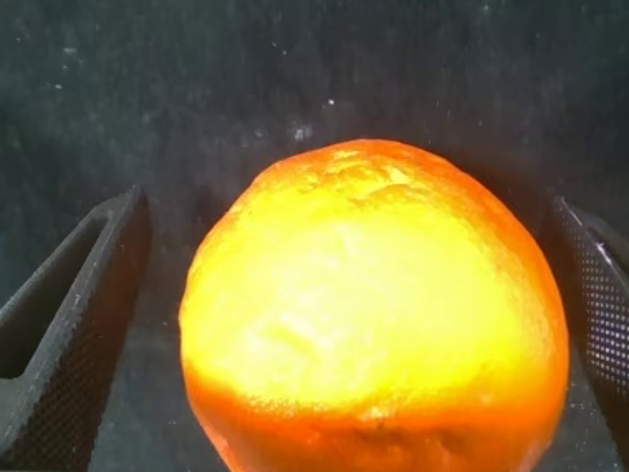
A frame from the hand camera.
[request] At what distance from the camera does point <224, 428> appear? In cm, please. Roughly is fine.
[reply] Maybe 8cm.
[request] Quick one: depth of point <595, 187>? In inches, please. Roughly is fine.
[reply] About 5in.
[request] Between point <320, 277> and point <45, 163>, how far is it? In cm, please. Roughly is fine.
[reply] The distance is about 9cm.
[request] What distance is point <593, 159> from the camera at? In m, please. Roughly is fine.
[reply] About 0.13m.
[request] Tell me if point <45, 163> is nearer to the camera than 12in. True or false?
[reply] true
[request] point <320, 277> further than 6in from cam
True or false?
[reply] false
